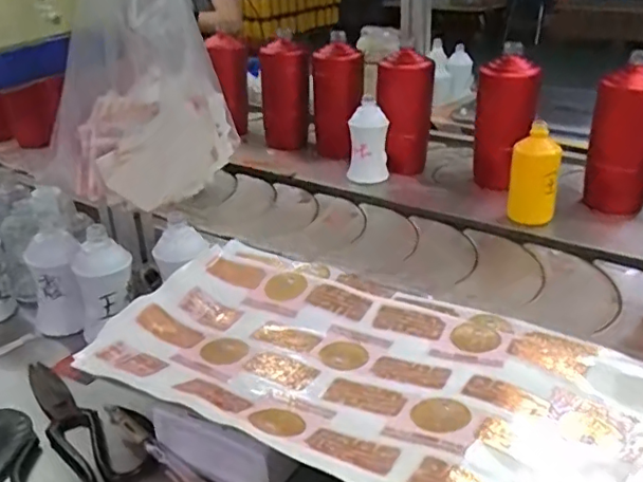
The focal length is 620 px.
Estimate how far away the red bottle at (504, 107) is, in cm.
87.0
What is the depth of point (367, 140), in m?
0.867
